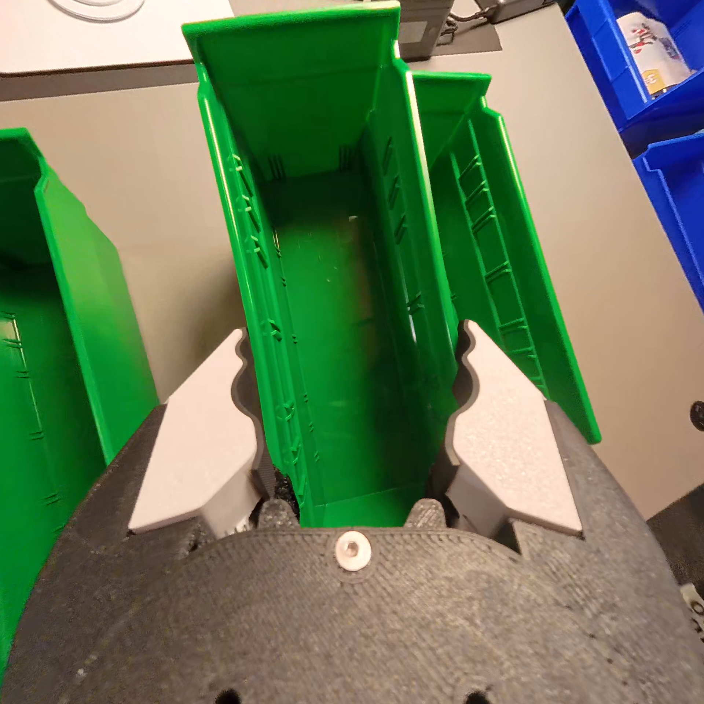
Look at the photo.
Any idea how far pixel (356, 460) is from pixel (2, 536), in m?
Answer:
Roughly 0.208 m.
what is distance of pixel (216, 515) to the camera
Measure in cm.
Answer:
Maybe 6.3 cm.
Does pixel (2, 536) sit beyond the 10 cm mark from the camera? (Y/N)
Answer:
Y.
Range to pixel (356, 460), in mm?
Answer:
208 mm.
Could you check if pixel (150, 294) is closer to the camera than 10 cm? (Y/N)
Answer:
N.
